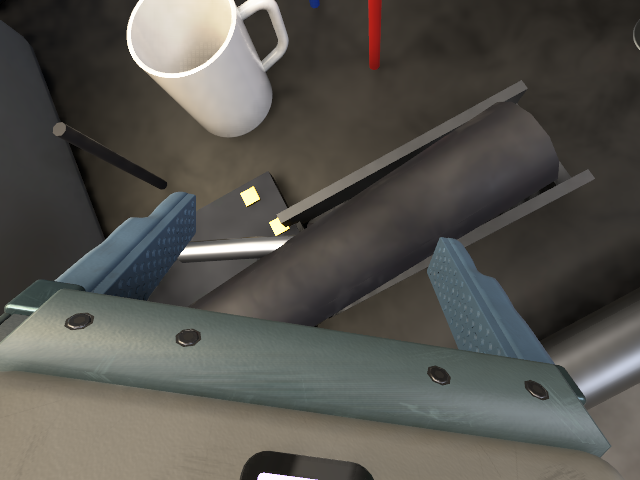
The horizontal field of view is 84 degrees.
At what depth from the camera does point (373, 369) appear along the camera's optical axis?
0.229 feet

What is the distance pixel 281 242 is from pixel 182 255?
85 millimetres

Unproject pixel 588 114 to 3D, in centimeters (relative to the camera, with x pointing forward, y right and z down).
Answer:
(35.6, 27.1, -12.7)

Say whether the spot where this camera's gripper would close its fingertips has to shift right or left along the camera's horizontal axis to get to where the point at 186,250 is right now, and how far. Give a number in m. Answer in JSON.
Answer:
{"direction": "left", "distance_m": 0.108}

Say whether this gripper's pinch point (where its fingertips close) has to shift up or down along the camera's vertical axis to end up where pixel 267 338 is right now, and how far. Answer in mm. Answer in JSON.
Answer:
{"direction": "down", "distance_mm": 23}

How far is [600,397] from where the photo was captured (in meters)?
0.271

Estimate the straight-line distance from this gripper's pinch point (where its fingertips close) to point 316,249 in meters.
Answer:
0.085

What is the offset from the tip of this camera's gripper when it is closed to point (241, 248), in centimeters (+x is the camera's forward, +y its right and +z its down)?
(11.5, -6.1, 0.9)

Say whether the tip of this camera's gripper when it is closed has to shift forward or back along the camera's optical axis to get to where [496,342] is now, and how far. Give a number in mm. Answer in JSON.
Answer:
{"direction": "back", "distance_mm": 59}

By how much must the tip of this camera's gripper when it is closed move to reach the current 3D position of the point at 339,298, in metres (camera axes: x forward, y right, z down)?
(0.088, 0.015, 0.044)

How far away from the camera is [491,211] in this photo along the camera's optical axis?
0.239 metres

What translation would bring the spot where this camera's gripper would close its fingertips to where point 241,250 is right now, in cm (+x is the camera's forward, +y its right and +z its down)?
(11.6, -6.1, 1.1)

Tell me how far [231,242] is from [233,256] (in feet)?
0.037

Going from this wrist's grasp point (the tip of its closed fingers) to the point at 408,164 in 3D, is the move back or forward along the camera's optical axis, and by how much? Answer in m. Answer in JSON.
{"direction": "forward", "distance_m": 0.090}

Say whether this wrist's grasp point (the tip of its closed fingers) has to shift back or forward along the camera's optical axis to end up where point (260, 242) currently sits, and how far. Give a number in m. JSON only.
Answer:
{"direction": "forward", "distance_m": 0.115}

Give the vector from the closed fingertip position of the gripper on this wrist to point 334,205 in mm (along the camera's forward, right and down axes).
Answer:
(205, 17, -33)

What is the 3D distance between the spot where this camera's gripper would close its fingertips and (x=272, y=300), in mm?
104

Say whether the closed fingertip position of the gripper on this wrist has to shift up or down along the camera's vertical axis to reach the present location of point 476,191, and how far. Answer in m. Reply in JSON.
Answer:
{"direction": "up", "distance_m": 0.029}

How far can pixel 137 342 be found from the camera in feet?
0.215

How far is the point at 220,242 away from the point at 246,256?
0.025 m
